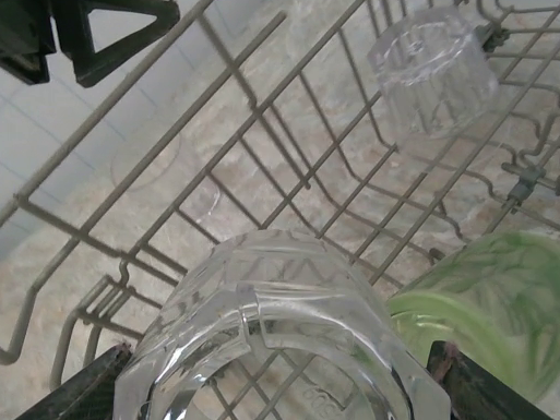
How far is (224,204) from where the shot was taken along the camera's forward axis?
460mm

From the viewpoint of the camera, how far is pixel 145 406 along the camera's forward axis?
0.248ft

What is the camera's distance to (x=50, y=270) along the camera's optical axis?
20.9 centimetres

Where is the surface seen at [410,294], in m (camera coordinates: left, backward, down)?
(-0.052, -0.172, 0.034)

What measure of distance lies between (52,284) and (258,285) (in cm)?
50.2

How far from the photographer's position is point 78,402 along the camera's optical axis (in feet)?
0.221

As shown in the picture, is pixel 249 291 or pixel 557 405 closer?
pixel 249 291

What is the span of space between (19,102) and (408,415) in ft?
2.003

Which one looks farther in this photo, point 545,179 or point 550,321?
point 545,179

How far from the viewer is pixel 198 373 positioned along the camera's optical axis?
7.9 centimetres

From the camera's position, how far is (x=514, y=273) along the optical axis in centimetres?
19.9

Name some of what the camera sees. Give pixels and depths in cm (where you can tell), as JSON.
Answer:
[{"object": "clear cup", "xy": [284, 384]}, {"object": "light green cup", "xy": [501, 314], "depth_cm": 16.9}]

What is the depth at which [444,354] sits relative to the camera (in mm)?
84

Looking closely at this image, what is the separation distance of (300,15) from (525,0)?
266 mm

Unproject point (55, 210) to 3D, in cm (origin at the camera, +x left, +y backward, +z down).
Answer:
(31.1, -58.1, 0.0)

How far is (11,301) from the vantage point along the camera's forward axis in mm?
523

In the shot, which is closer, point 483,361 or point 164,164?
point 483,361

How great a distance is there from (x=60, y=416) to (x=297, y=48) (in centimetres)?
53.9
